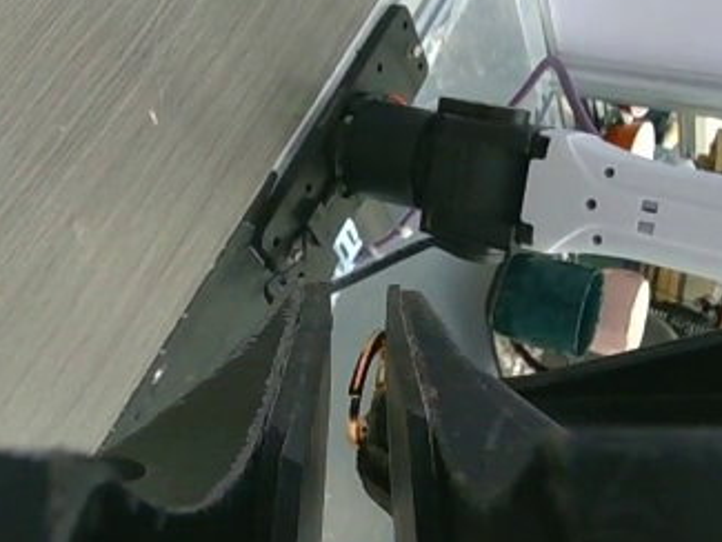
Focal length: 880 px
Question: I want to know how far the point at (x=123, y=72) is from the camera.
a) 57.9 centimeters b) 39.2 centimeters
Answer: b) 39.2 centimeters

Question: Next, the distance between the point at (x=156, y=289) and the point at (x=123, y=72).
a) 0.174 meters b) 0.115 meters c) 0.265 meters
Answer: b) 0.115 meters

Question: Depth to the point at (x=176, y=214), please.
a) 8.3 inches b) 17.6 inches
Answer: b) 17.6 inches

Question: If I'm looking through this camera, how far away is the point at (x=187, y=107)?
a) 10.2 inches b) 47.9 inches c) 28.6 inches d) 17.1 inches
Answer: d) 17.1 inches

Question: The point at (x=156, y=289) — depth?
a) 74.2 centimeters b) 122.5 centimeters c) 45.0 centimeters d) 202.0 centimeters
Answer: c) 45.0 centimeters

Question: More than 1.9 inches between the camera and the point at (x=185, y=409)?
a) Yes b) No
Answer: a) Yes

